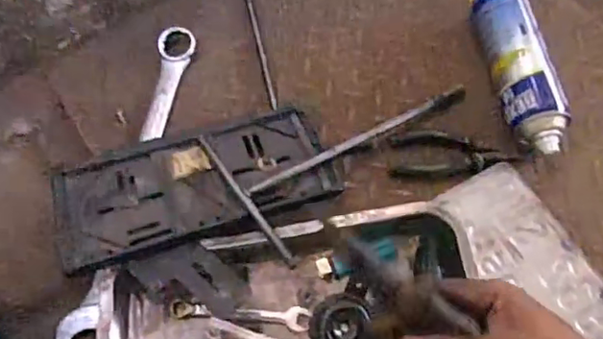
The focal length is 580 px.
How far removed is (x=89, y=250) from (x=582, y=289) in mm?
484

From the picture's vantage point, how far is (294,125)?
656 millimetres

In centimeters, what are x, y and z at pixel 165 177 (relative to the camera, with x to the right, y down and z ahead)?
(-14.5, 0.8, 62.1)

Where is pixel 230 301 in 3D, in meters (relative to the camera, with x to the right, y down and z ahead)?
(-0.069, 0.129, 0.575)

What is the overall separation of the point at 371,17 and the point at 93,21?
1.165 feet

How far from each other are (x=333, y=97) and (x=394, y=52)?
10.6cm

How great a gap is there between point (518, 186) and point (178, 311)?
382mm

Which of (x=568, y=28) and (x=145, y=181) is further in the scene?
(x=568, y=28)

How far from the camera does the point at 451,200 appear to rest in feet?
2.025

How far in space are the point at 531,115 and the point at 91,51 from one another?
1.758ft

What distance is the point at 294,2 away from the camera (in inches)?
29.89

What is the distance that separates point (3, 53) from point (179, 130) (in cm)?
22.7

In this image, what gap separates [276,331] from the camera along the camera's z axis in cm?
57.4

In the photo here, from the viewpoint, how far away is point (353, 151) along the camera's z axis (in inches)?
25.56

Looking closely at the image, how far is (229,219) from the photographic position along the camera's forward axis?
1.901ft

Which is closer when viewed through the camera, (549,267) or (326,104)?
(549,267)

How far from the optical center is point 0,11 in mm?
667

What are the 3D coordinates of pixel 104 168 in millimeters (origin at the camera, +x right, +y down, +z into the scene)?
(-212, -2, 625)

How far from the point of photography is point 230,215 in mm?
584

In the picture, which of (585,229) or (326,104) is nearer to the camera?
(585,229)

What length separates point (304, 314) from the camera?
58.1 cm
